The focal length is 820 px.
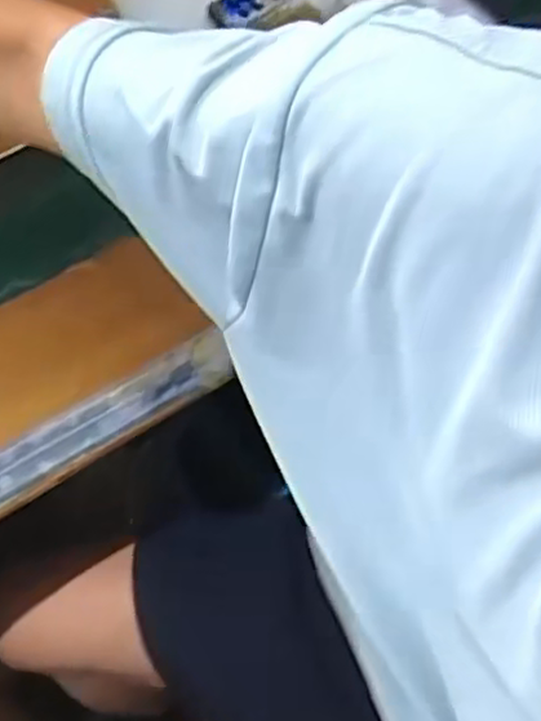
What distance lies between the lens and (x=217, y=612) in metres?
0.638

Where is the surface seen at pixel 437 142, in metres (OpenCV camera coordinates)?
(0.049, -0.065, 0.247)

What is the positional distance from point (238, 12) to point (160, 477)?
46.1cm

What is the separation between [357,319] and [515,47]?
0.109 meters

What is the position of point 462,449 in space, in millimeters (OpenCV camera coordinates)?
(65, 30, 281)

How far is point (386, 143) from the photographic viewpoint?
10.15 inches

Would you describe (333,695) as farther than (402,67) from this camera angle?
Yes

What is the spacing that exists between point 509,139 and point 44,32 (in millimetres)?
269

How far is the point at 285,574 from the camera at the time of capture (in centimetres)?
64.7

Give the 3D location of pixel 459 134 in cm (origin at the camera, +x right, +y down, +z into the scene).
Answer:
(5.5, -6.6, 24.5)

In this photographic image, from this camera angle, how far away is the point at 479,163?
0.241 m

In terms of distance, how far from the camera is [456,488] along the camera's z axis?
29.5cm

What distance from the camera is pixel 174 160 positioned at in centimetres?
34.0

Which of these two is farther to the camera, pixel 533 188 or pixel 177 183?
pixel 177 183

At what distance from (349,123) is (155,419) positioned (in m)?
0.318

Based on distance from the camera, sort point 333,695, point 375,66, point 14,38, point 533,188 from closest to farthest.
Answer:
point 533,188 → point 375,66 → point 14,38 → point 333,695

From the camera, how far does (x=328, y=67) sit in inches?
10.67

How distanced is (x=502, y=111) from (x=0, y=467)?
39.4 cm

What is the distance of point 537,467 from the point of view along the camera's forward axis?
0.260m

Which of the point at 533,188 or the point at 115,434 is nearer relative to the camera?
the point at 533,188

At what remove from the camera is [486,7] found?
26.39 inches

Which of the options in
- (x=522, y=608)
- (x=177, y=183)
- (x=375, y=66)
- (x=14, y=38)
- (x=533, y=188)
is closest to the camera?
(x=533, y=188)

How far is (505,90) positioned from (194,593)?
1.631 ft
